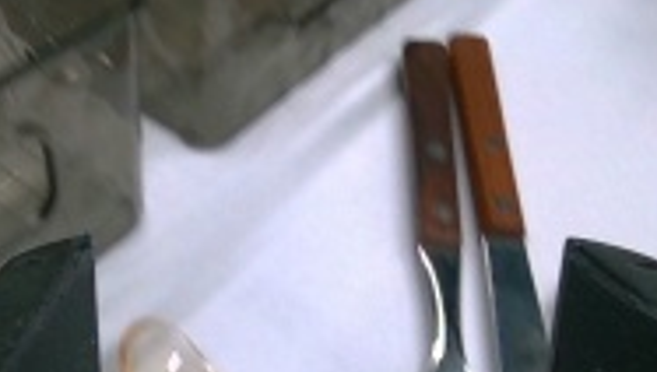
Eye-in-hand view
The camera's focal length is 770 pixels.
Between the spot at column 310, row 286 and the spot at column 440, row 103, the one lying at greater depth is the spot at column 440, row 103.
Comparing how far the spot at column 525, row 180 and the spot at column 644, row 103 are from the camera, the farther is the spot at column 644, row 103.
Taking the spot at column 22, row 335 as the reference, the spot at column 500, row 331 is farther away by 142 millimetres.
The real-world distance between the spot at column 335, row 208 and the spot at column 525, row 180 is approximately 69 millimetres.
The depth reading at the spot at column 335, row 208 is 243 millimetres.
